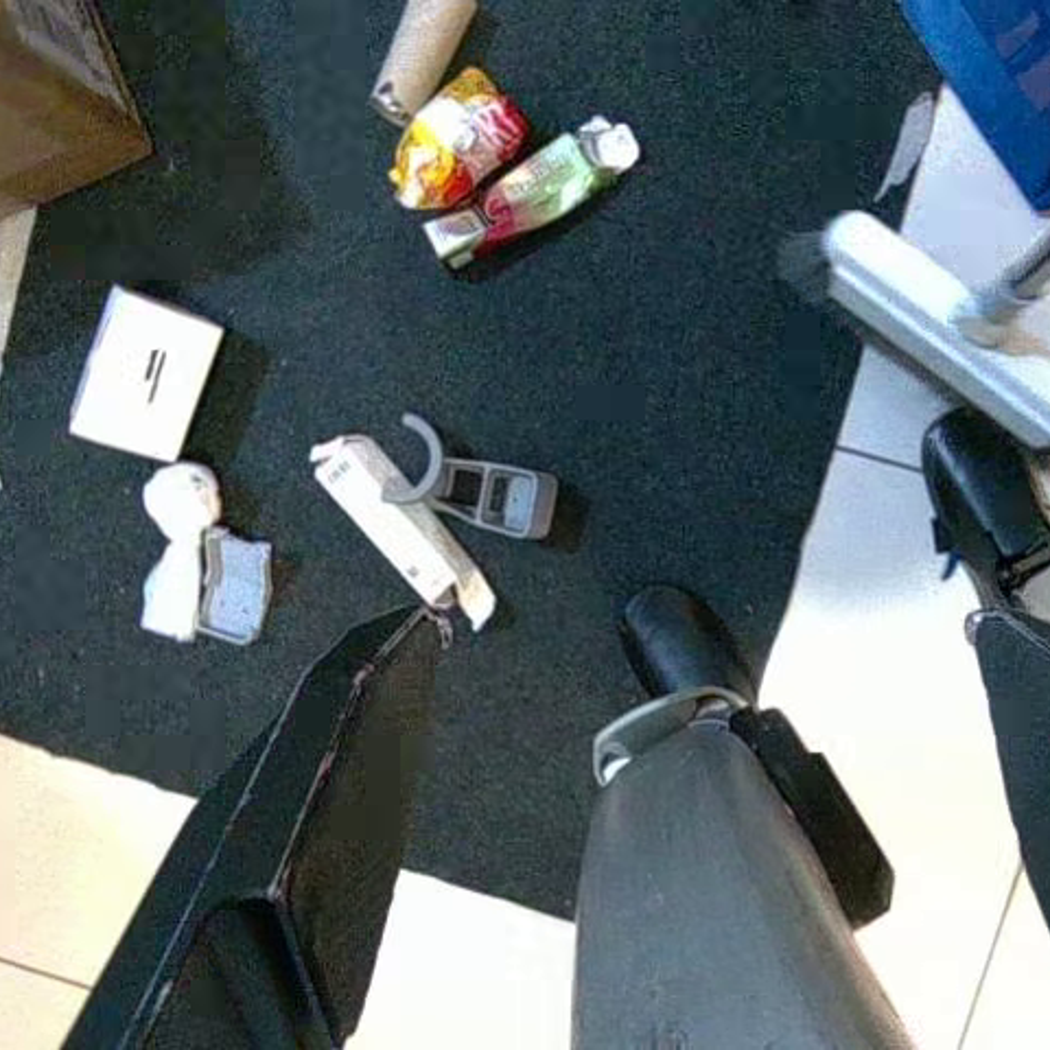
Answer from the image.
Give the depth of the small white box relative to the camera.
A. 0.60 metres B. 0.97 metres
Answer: A
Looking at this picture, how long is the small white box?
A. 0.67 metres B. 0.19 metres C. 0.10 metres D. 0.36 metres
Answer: C
